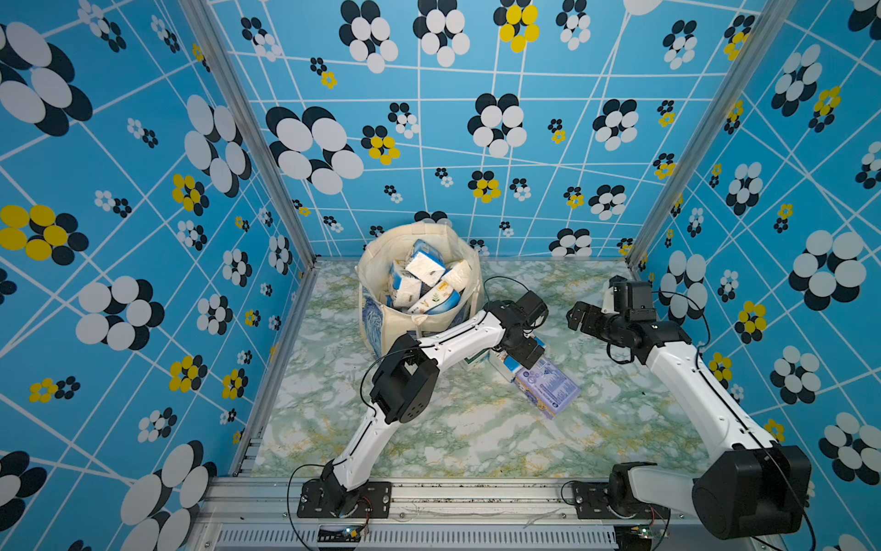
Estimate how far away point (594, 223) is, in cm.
114.2
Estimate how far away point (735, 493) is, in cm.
39.3
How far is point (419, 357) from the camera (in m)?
0.57
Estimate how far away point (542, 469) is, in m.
0.80
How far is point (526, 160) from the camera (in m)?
0.99
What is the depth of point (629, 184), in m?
1.03
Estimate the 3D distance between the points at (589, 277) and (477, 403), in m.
0.61
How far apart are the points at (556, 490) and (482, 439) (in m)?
0.20
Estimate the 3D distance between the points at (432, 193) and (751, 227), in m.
0.83
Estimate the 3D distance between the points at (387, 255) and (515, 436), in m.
0.59
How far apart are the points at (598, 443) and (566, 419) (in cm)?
8.8
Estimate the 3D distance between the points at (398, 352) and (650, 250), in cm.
101.5
